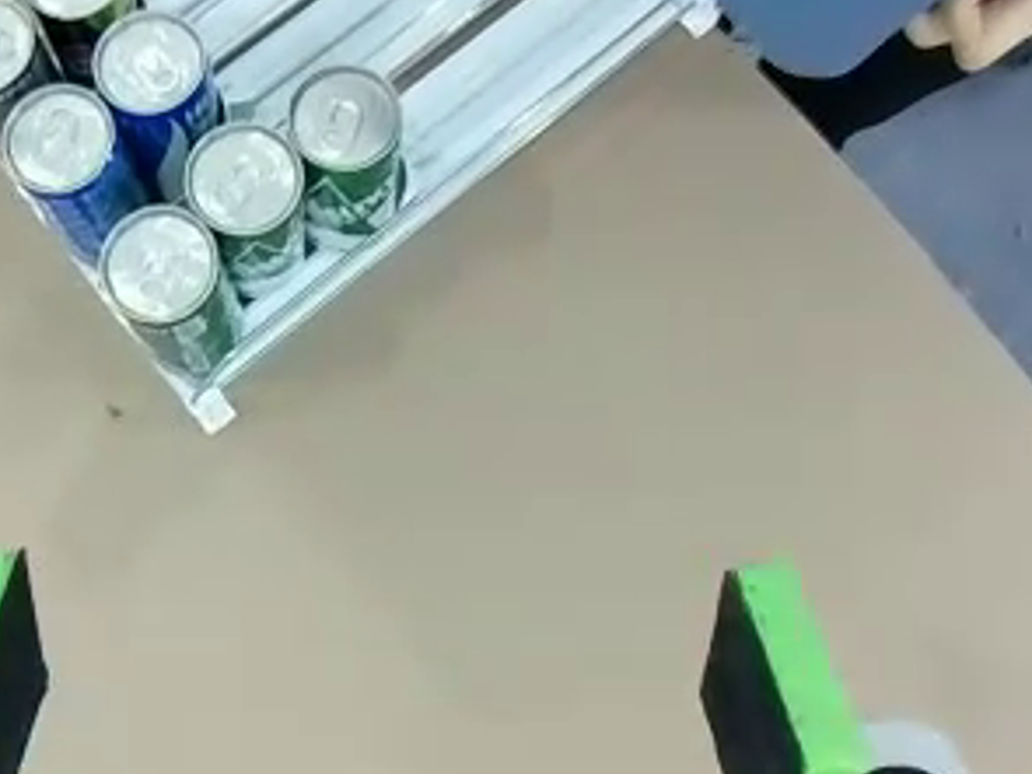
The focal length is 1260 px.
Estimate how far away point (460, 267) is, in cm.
68.2
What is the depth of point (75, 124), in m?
0.554
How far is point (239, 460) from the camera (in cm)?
65.4
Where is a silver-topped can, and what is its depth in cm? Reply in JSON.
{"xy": [162, 274], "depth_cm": 53.7}
